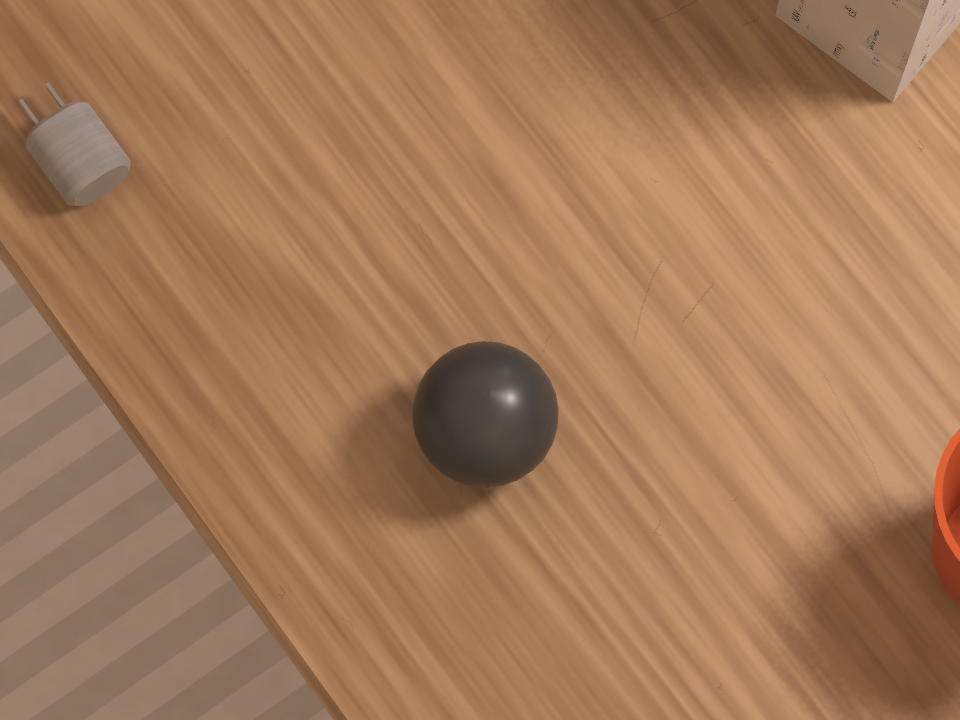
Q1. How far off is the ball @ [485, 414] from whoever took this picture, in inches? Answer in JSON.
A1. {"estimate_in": 44.4}

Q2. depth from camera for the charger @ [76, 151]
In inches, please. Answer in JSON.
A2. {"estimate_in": 47.0}

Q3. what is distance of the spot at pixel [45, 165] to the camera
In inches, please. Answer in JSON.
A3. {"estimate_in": 47.2}

